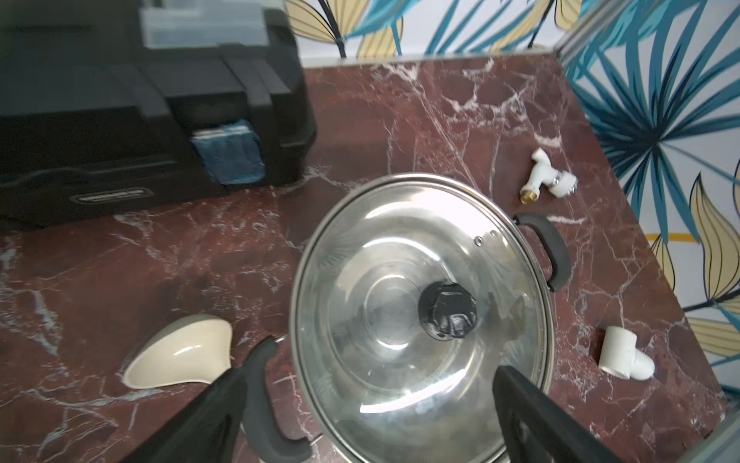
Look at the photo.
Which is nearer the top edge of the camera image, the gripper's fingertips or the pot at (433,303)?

the pot at (433,303)

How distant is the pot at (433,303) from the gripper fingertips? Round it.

approximately 12 cm

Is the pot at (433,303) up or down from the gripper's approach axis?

down

